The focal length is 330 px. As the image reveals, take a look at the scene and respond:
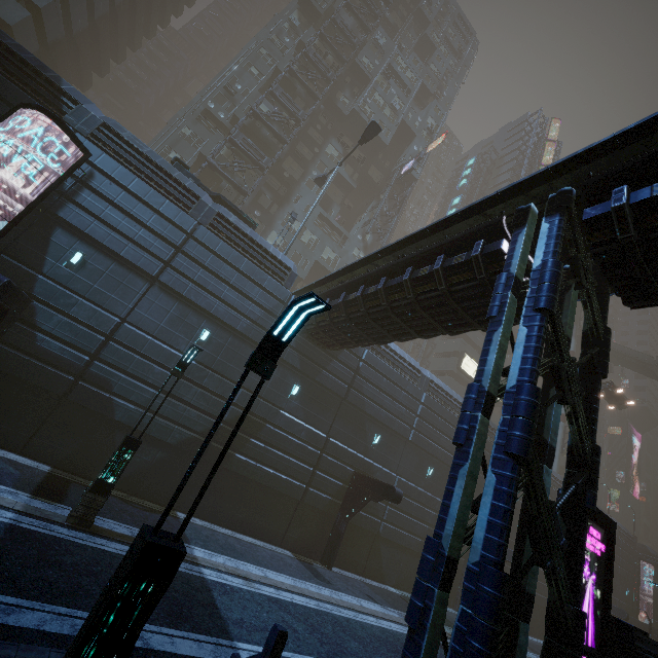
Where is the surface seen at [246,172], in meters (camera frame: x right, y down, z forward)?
(-8.14, -15.43, 32.38)

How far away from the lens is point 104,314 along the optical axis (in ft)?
45.5

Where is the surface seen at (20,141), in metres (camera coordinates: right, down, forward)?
(-12.45, -7.56, 13.26)

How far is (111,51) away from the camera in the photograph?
126 feet

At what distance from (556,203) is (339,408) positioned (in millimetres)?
15019

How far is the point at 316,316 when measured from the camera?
16.9m

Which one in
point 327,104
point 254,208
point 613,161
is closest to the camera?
point 613,161

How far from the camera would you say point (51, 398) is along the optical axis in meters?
12.8

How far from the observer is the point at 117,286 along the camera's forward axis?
14438 mm

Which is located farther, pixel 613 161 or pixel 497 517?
pixel 613 161

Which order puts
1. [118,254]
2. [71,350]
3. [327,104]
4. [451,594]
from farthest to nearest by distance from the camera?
[327,104], [451,594], [118,254], [71,350]

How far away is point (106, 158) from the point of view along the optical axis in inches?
576

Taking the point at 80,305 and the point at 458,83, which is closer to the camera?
the point at 80,305

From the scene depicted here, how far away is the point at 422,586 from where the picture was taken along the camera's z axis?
5375mm

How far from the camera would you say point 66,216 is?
1359 cm

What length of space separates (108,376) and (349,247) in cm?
3117

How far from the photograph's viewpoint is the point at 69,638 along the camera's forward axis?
528 cm

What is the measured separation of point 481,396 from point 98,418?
14475mm

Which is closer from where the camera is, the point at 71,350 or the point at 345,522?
the point at 71,350

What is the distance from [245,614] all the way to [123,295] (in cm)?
1273

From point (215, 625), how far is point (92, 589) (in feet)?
9.18

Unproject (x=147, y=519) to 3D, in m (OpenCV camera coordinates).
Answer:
(-6.55, 6.89, 11.88)

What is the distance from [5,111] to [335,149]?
112 ft
